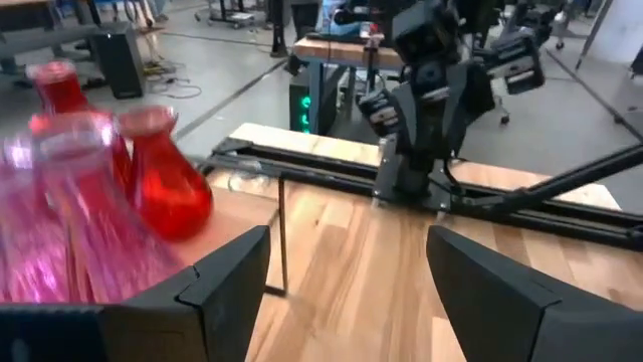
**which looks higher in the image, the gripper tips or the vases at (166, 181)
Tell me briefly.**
The vases at (166, 181) is higher in the image.

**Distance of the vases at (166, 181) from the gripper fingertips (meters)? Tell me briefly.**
Approximately 0.190 m.

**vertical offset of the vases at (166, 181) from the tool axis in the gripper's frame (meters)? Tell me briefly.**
Move the gripper 0.027 m down.

